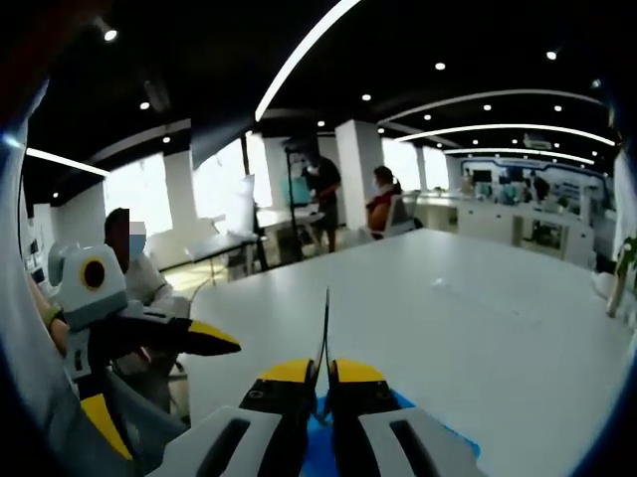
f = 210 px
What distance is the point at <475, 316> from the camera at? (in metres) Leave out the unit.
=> 0.33
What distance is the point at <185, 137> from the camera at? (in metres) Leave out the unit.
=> 3.04
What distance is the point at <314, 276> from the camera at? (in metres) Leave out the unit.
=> 0.64
